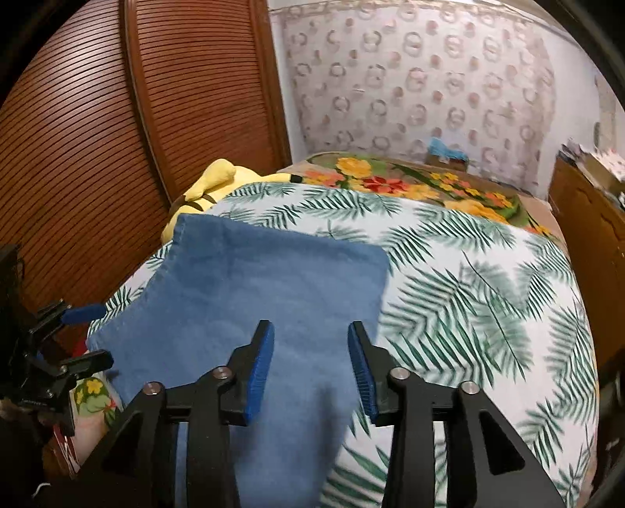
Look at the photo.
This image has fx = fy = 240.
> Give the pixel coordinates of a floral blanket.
(410, 183)
